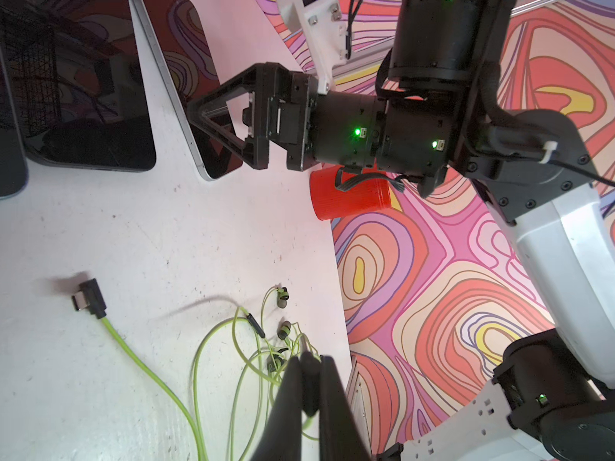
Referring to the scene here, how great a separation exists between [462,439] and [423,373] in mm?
382

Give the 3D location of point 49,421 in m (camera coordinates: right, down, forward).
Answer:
(-0.118, 0.082, 0.118)

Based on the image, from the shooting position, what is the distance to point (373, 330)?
0.693 meters

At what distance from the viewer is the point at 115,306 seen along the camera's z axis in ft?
0.497

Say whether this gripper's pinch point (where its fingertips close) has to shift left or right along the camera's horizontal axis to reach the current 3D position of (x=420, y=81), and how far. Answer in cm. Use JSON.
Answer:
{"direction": "right", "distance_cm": 8.3}

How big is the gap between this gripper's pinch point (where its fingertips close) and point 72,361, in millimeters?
123

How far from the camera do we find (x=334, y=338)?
546 mm

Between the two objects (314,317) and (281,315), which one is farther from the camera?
(314,317)

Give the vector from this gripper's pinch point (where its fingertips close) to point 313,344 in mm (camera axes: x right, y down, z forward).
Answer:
(11, 128, 336)

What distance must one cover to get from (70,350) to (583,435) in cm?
40.4

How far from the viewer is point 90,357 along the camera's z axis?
5.38 inches

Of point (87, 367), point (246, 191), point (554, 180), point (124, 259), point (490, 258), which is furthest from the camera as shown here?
point (490, 258)

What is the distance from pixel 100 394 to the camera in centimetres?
13.9

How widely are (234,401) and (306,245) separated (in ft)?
0.893

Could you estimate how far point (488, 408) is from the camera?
0.298 meters

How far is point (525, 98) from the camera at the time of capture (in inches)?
22.16

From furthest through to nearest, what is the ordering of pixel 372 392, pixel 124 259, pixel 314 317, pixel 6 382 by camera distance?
pixel 372 392 > pixel 314 317 > pixel 124 259 > pixel 6 382

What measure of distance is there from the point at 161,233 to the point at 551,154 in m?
0.274

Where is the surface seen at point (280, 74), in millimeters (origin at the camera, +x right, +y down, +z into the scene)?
(-18, -99, 173)

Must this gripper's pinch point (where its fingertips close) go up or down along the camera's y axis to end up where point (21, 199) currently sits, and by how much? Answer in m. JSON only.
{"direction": "up", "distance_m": 0.063}

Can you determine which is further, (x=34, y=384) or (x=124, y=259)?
(x=124, y=259)

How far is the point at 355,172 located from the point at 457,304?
0.552 metres

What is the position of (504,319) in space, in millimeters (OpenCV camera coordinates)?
(452, 191, 593)

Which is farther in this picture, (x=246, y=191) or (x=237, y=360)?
(x=246, y=191)

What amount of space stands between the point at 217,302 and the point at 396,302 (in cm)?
54.7

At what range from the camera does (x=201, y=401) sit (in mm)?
201

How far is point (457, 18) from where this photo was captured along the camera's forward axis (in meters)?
0.168
